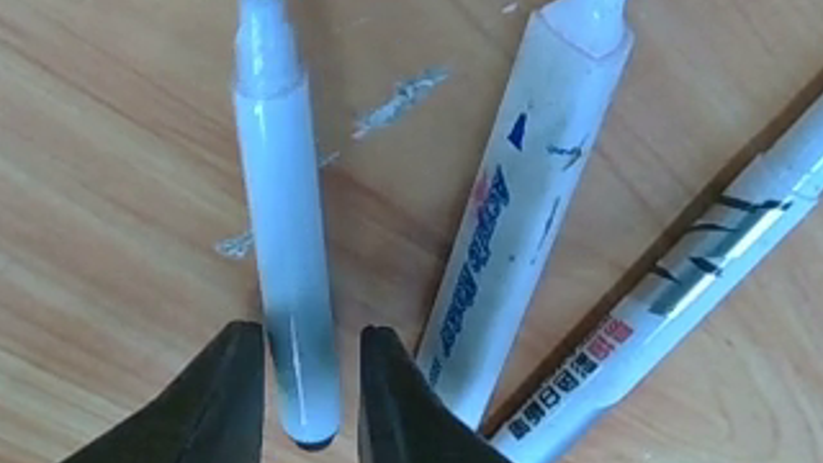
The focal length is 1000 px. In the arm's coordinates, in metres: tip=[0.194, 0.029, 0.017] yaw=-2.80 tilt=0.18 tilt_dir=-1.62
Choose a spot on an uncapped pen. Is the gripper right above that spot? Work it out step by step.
Uncapped pen: pixel (276, 165)
Spot straight below the gripper: (309, 354)
Offset right in the image ≈ -0.003 m
Offset up in the image ≈ 0.037 m
Image right, in the arm's axes = (cos(yaw), sin(yaw)) = (cos(-2.80), sin(-2.80)) = (-0.942, -0.335)
Image up, in the arm's axes = (-sin(yaw), cos(yaw)) = (0.335, -0.942)
Move = offset right × image right + offset up × image up = -0.003 × (-0.942, -0.335) + 0.037 × (0.335, -0.942) = (0.015, -0.034) m
Target = tip + move = (0.194, 0.029) + (0.015, -0.034) = (0.209, -0.005) m
Length of the move = √(0.015² + (-0.034)²) = 0.037 m
Lined up (within 0.02 m)? 0.037 ≥ 0.02, so no
